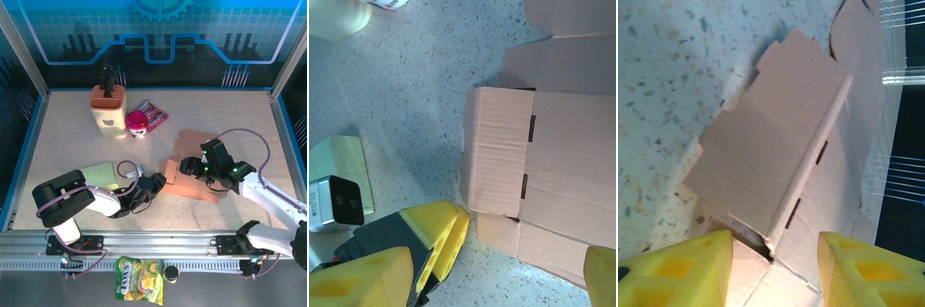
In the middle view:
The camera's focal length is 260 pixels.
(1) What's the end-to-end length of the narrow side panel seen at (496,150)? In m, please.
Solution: 0.100 m.
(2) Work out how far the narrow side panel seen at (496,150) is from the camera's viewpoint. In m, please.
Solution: 0.206 m.
